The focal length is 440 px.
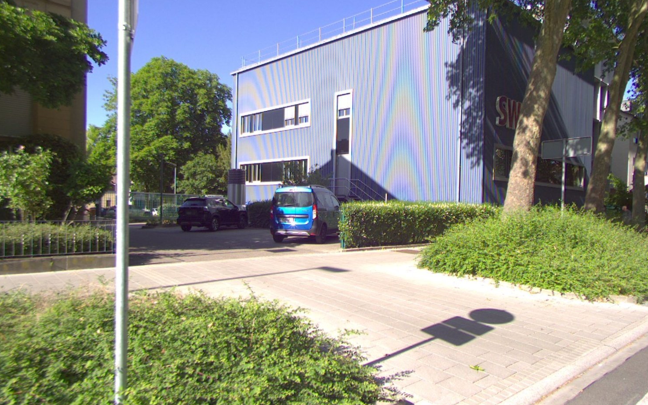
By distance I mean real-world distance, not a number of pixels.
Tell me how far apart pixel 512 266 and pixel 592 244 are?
67.9 inches

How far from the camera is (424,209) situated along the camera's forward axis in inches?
558

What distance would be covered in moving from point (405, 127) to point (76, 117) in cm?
1846

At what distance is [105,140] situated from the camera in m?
48.6

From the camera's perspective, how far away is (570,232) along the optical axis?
8815 mm

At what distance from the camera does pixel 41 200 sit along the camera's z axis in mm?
9862

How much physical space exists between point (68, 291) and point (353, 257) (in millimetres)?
6284

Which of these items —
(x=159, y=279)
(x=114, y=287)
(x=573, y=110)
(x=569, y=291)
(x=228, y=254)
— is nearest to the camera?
(x=114, y=287)

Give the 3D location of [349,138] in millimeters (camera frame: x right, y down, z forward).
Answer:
(1665, -4079, 29083)

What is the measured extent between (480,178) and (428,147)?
3.53 meters

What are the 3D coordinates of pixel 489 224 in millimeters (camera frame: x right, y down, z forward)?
(3505, 442, 9283)

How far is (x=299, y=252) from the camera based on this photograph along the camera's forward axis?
35.9ft

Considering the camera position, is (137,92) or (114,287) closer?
(137,92)

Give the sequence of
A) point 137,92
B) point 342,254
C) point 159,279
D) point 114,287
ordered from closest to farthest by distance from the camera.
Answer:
point 137,92, point 114,287, point 159,279, point 342,254

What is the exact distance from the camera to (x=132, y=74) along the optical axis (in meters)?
2.40

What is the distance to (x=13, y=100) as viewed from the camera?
10.8 meters

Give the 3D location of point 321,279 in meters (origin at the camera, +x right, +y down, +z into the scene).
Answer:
(-0.04, 1.30, 7.68)

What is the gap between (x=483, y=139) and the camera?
22.7 metres

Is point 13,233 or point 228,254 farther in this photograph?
point 228,254

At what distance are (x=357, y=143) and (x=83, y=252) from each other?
72.5 feet

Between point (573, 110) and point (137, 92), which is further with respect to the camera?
point (573, 110)

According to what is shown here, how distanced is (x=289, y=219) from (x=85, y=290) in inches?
314

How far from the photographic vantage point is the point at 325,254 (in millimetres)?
10778
